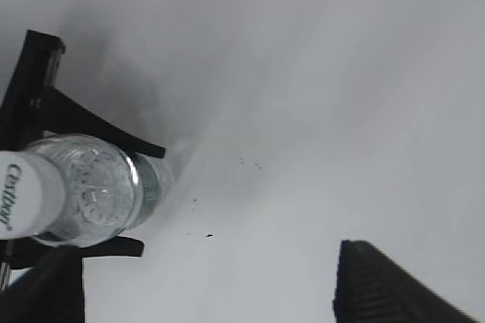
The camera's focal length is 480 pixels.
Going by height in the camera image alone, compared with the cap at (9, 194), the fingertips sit lower.
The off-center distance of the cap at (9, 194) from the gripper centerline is 68 mm to the left.
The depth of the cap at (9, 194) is 168 mm.
